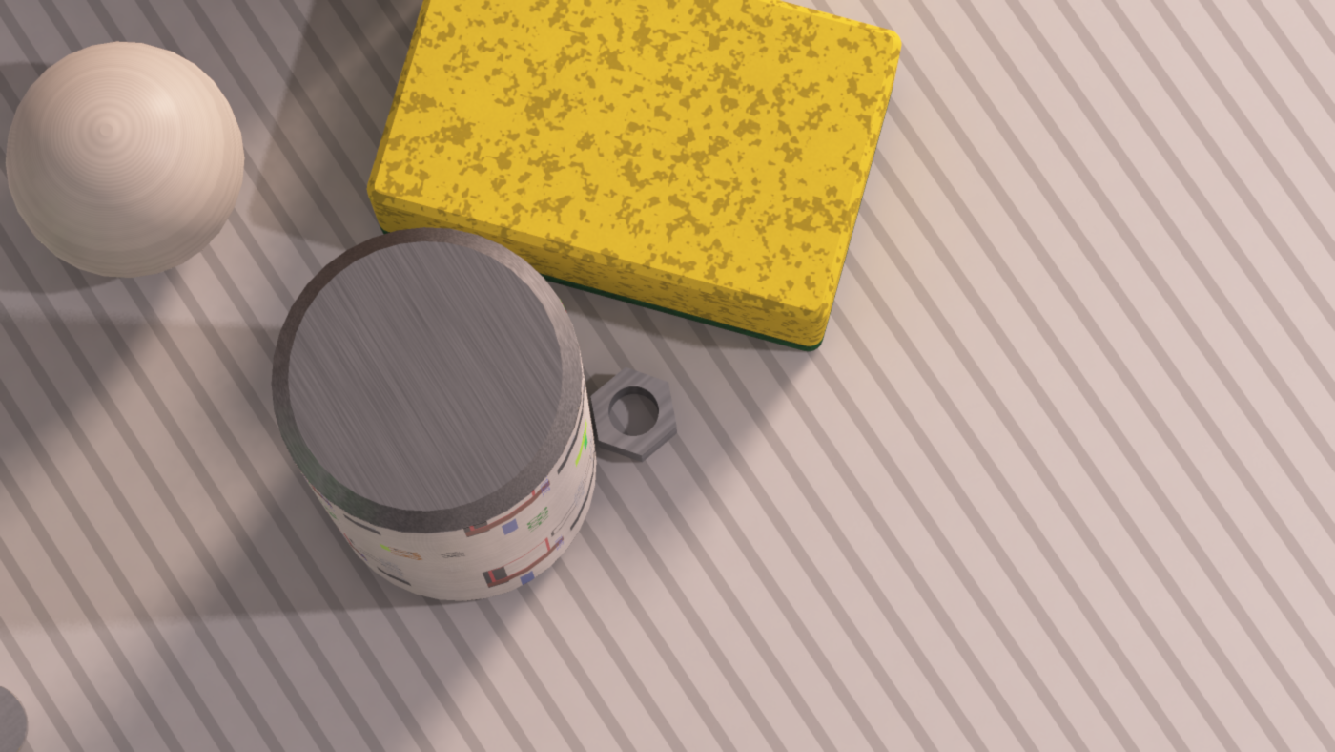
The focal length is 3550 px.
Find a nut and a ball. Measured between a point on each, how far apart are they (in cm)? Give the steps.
Nut: pixel (628, 386), depth ≈ 86.3 cm
Ball: pixel (124, 159), depth ≈ 82.7 cm
Gap in the image plane ≈ 12.9 cm
Depth gap = 86.3 - 82.7 = 3.6 cm
Total distance = sqrt(gap in the image plane^2 + depth gap^2) = sqrt(12.9^2 + 3.6^2) = 13.4 cm
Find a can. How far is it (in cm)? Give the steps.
Pixel: (439, 411)
Edge pixels: (307, 481), (578, 345)
Apparent size = sqrt((578 - 307)^2 + (481 - 345)^2) = 303 px
Actual size ≈ 6.4 cm
Depth = focal length * actual size / apparent size = 3550 * 6.4 / 303 = 75.0 cm
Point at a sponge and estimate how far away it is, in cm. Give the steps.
Pixel: (646, 148)
Edge pixels: (403, 69), (862, 194)
Apparent size = sqrt((862 - 403)^2 + (194 - 69)^2) = 476 px
Actual size ≈ 11.4 cm
Depth = focal length * actual size / apparent size = 3550 * 11.4 / 476 = 85.0 cm
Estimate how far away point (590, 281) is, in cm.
86.3
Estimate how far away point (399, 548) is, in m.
0.777
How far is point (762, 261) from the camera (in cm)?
83.8
